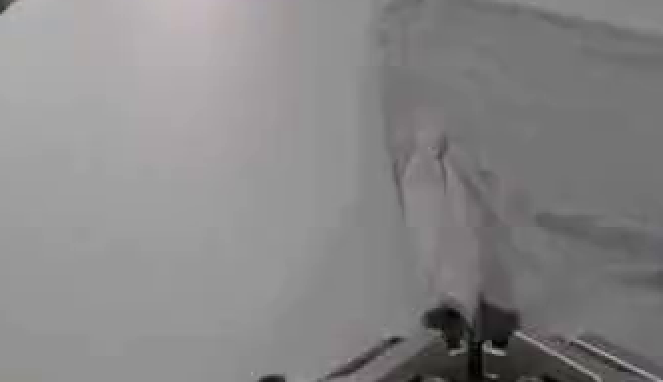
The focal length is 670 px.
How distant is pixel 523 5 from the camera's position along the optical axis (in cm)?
48.5

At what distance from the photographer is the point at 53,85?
35.0cm

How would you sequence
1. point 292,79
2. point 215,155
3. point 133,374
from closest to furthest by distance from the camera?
point 133,374, point 215,155, point 292,79

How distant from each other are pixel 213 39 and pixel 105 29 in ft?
0.19

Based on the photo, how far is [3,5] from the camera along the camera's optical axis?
3.892 ft

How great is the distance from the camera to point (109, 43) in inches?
15.06

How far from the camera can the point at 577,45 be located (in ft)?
1.46

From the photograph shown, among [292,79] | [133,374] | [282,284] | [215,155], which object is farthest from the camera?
[292,79]

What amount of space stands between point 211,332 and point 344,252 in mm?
65

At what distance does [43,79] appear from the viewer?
35.3 cm

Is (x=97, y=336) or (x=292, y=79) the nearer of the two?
(x=97, y=336)

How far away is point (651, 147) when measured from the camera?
36.4 cm

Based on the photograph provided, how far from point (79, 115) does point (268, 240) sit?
118 millimetres

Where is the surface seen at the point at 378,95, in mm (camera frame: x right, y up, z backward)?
(28, 54, -376)

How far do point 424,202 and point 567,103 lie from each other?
150 millimetres

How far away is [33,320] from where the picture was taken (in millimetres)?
252

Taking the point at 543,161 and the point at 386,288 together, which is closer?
the point at 386,288

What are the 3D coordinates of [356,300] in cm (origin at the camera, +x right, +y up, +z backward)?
(1.1, -4.4, -27.1)

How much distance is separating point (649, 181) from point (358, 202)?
6.37 inches

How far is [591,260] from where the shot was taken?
0.934 feet

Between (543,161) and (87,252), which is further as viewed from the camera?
(543,161)

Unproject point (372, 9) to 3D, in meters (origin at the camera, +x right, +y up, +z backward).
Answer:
(0.029, 0.125, -0.451)
